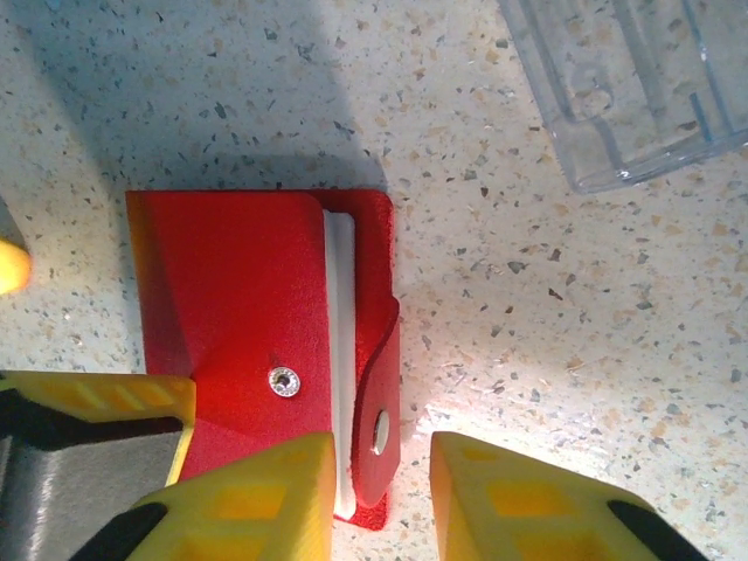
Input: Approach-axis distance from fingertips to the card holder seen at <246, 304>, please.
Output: 4.5 centimetres
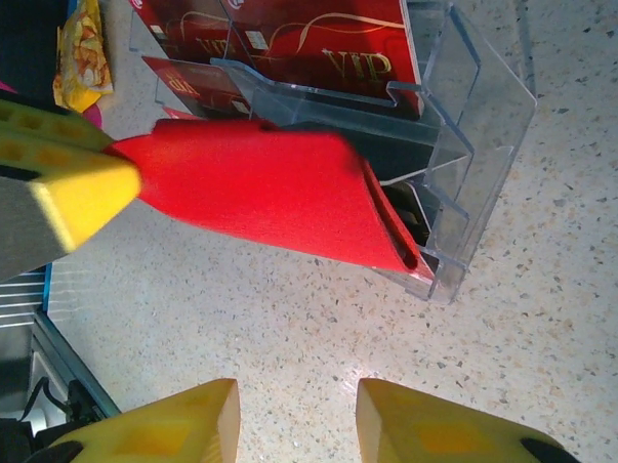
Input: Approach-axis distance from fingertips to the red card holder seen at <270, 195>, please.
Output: 5.9 centimetres
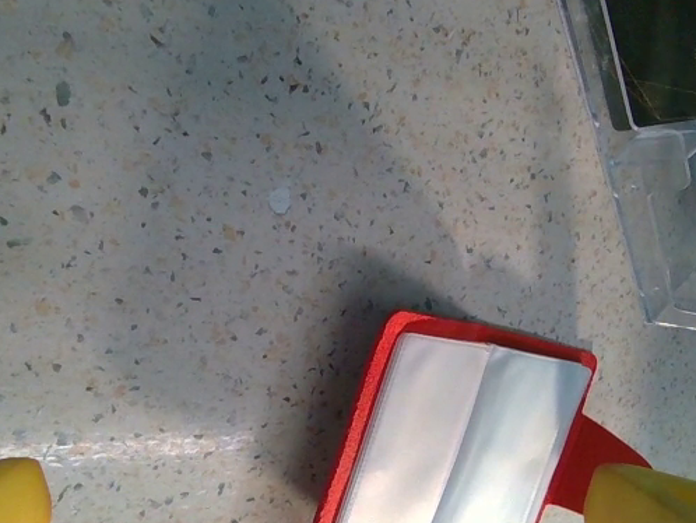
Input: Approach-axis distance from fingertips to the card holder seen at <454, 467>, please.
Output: 9.7 centimetres
